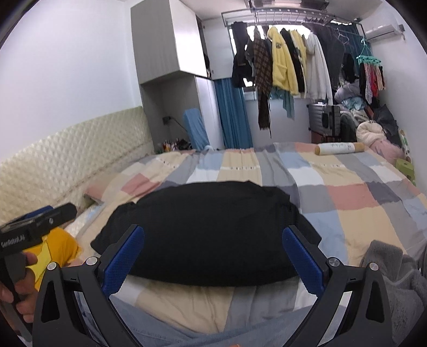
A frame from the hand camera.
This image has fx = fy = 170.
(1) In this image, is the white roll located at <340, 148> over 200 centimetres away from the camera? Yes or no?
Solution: No
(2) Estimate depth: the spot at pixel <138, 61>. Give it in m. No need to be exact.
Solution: Approx. 1.20 metres
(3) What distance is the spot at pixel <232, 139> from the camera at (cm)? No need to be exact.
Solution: Approx. 243 centimetres
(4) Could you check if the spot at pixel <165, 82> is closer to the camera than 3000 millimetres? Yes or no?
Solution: Yes
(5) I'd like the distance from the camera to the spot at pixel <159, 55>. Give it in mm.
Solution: Approx. 1147 millimetres
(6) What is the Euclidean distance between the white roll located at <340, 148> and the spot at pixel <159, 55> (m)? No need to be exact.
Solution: Approx. 1.59 metres
